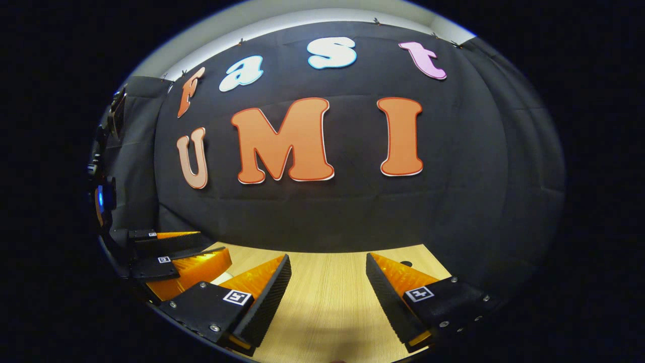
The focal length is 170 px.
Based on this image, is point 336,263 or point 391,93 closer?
point 391,93

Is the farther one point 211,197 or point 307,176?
point 211,197

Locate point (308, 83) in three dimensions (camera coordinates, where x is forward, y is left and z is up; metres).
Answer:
(0.449, 0.054, 0.402)

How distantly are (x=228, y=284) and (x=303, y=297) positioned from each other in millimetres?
449

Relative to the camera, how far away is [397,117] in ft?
1.48

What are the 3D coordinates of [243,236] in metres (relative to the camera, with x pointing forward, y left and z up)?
(0.661, 0.379, -0.265)

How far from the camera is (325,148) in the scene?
0.49 m

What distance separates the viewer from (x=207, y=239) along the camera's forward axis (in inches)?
26.27

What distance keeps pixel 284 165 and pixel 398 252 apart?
0.61m

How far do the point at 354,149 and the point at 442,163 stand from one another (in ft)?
1.11

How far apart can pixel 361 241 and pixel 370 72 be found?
730 millimetres

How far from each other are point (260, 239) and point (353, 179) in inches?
19.69

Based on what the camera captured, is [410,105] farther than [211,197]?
No

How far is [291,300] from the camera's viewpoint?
0.38m

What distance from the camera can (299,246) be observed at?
0.65m

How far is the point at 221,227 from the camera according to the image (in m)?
0.65

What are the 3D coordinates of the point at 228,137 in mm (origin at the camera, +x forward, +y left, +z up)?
(512, 364, 212)

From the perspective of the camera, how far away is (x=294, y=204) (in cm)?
57.1

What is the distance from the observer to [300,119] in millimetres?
475

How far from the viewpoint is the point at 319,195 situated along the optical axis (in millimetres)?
548

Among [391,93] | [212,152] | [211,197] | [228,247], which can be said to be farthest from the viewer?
[228,247]

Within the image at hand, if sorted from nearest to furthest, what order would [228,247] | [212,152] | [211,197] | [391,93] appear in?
1. [391,93]
2. [212,152]
3. [211,197]
4. [228,247]

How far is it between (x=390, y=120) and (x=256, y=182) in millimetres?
523
